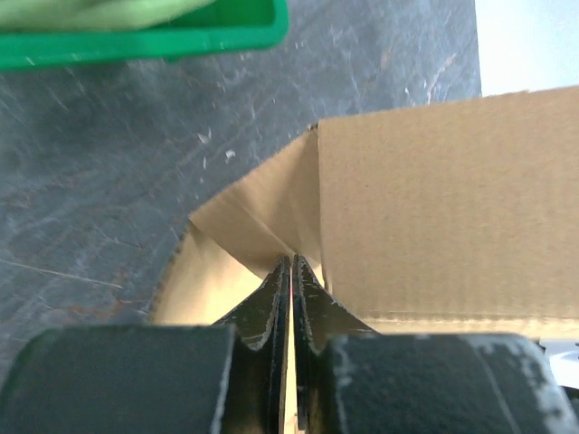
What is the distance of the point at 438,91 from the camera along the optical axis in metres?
0.49

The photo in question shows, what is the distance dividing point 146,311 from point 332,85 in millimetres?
259

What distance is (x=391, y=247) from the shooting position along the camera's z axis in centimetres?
11.1

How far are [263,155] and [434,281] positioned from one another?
215mm

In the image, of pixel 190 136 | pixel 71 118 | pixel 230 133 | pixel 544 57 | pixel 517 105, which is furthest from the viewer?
pixel 544 57

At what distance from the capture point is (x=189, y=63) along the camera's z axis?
245mm

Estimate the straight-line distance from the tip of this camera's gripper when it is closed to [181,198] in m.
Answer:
0.13

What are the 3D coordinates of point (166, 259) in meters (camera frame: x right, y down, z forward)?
(-0.091, 0.029, 0.250)

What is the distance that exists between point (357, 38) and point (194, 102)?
0.666ft

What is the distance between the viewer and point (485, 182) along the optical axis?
0.348 feet

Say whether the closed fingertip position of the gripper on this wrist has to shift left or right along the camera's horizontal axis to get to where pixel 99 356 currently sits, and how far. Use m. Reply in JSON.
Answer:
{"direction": "left", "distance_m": 0.016}

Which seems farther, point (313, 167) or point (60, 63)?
point (60, 63)

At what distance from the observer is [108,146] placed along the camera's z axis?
0.708ft

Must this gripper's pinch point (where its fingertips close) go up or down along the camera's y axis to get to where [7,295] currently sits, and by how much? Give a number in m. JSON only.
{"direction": "down", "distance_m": 0.023}

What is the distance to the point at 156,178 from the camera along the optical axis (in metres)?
0.24

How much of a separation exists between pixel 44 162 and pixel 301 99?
0.21 meters

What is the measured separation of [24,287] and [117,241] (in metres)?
0.05

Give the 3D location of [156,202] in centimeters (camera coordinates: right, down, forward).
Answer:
(-9.5, -1.1, 24.1)

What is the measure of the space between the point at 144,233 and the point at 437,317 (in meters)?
0.20

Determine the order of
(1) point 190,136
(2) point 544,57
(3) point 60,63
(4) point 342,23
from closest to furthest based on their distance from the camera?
1. (3) point 60,63
2. (1) point 190,136
3. (4) point 342,23
4. (2) point 544,57

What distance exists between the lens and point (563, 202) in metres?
0.10

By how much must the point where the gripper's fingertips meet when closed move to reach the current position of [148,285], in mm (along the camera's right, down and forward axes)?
(-99, 27, 95)

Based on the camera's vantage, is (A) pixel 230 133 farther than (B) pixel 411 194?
Yes

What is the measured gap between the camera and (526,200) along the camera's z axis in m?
0.10

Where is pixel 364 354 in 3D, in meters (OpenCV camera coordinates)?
(0.006, 0.013, 0.033)

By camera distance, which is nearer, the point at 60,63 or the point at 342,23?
the point at 60,63

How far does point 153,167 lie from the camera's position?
23.7cm
